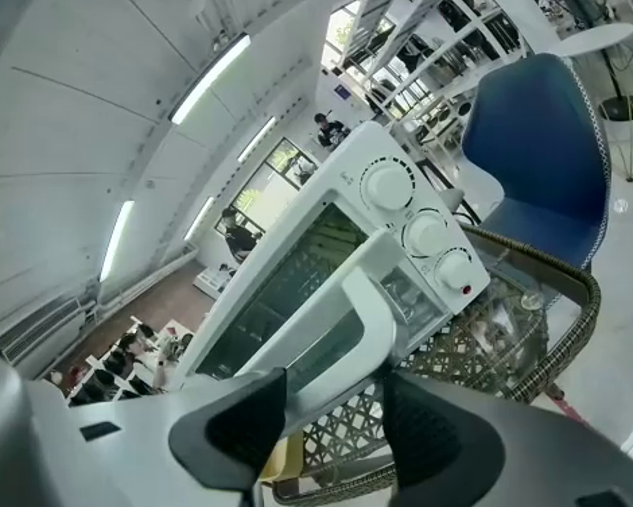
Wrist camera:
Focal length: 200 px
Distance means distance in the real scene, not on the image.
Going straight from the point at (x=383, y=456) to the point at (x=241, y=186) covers 533 cm.
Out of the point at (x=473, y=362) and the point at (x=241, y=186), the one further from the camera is the point at (x=241, y=186).
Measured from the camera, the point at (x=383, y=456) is 20 cm away.
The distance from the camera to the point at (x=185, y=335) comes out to 289 cm.
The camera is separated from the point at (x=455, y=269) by 20 cm.
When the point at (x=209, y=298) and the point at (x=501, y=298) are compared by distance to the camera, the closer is the point at (x=501, y=298).
